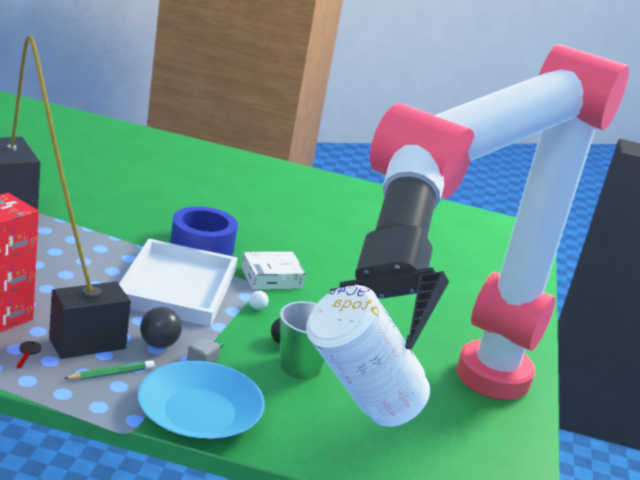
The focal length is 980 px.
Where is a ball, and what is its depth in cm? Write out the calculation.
Position in the image: (161, 327)
Endpoints: (140, 327), (181, 327)
Size in the image = 181 - 140 = 41 px
Physical size ≈ 5.4 cm
Distance from the camera = focal length * physical size / size in the image = 980 * 5.4 / 41 = 129.1 cm
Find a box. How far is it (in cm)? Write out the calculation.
Position in the image: (273, 270)
Endpoints: (243, 271), (303, 271)
Size in the image = 303 - 243 = 60 px
Physical size ≈ 9.4 cm
Distance from the camera = focal length * physical size / size in the image = 980 * 9.4 / 60 = 153.5 cm
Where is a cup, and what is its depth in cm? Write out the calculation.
Position in the image: (297, 343)
Endpoints: (302, 302), (302, 378)
Size in the image = 378 - 302 = 76 px
Physical size ≈ 10.5 cm
Distance from the camera = focal length * physical size / size in the image = 980 * 10.5 / 76 = 135.4 cm
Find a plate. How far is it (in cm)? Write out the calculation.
Position in the image: (201, 399)
Endpoints: (138, 399), (263, 399)
Size in the image = 263 - 138 = 125 px
Physical size ≈ 15.5 cm
Distance from the camera = focal length * physical size / size in the image = 980 * 15.5 / 125 = 121.5 cm
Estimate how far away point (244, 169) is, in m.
1.933
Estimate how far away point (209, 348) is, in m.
1.309
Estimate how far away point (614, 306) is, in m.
2.696
